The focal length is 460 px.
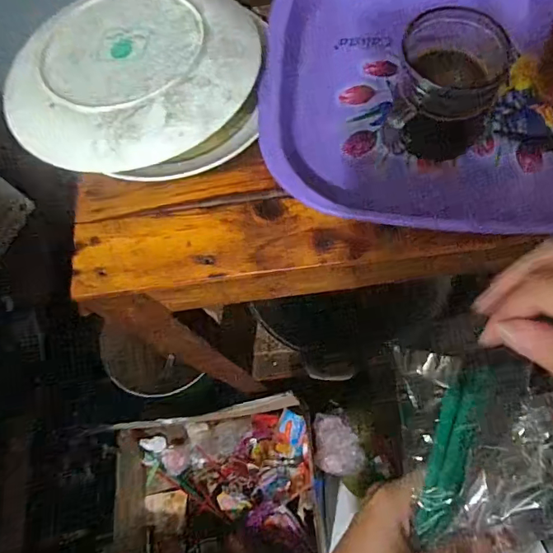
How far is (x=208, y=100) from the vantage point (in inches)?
13.19

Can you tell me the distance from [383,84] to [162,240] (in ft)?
0.76

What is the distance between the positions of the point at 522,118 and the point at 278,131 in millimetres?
210

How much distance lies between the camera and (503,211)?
0.34m

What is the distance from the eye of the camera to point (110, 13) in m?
0.38

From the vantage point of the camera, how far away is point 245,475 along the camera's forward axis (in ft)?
3.57

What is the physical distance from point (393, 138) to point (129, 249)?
0.23 m

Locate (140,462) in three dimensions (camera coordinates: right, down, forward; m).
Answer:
(-0.307, 0.440, 1.174)

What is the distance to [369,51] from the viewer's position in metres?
0.41

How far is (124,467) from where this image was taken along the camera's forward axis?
1115 millimetres

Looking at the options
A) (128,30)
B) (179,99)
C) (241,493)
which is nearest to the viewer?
(179,99)

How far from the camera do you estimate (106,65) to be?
1.172 ft

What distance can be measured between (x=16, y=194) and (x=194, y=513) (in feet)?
2.53

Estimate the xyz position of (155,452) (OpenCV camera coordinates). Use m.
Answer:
(-0.282, 0.429, 1.208)

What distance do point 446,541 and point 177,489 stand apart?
102.8cm

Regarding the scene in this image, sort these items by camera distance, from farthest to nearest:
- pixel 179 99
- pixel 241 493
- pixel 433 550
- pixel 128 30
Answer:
1. pixel 241 493
2. pixel 128 30
3. pixel 179 99
4. pixel 433 550

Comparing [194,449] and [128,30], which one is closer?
[128,30]

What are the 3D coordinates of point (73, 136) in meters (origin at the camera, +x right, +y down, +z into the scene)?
(-0.135, -0.098, 0.341)

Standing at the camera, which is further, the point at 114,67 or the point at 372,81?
the point at 372,81

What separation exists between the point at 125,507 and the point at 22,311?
50.3 cm

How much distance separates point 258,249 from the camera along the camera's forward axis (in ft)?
1.20

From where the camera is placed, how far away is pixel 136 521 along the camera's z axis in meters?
1.12
